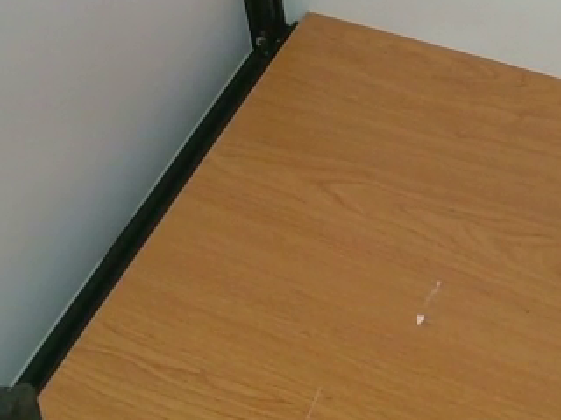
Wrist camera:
### Is the camera more than 200 cm away from the point at 223,58?
A) Yes
B) No
B)

### The point at 398,51 or the point at 330,385, farther from camera?
A) the point at 398,51
B) the point at 330,385
A)

### Which is nearer to us in this shot, the point at 544,139 or the point at 316,14?
A) the point at 544,139
B) the point at 316,14
A)

### Compute the depth of the point at 518,275 in camera coordinates.
A) 89.4 cm
B) 50.5 cm
B)

